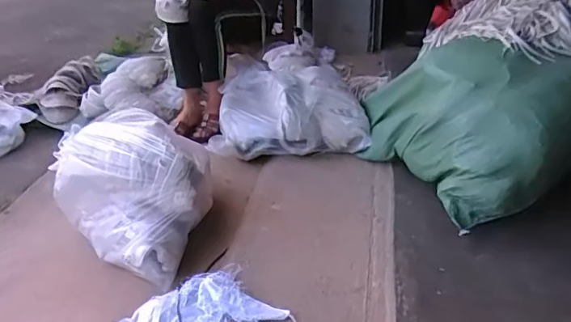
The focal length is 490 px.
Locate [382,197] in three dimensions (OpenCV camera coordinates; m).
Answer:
(0.281, 0.107, 1.432)

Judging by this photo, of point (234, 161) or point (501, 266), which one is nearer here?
point (501, 266)

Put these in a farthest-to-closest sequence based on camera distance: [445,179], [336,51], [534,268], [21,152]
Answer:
[336,51]
[21,152]
[445,179]
[534,268]

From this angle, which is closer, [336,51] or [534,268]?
[534,268]

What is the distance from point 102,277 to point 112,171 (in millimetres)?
265

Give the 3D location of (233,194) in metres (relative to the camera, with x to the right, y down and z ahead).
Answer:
(-0.170, 0.109, 1.606)

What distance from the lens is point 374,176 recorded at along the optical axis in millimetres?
1534

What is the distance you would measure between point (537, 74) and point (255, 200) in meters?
0.821

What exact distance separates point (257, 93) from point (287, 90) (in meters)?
0.160

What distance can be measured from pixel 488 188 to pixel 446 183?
0.099m

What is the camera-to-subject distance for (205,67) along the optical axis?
1.829m

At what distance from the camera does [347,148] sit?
1.617 meters

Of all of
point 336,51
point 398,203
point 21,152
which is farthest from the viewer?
point 336,51

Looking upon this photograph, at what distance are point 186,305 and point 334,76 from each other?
927mm

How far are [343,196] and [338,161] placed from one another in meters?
0.196

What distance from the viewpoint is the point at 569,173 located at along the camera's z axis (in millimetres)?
1267

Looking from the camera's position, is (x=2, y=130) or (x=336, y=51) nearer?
(x=2, y=130)

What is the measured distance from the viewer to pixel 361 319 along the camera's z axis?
104.4 cm

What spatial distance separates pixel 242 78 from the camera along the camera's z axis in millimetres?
1823

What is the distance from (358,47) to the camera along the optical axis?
2.515 m

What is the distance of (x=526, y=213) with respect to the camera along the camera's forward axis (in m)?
1.250

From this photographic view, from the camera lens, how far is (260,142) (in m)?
1.660

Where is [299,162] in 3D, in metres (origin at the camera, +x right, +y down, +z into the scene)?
(0.047, 0.004, 1.625)
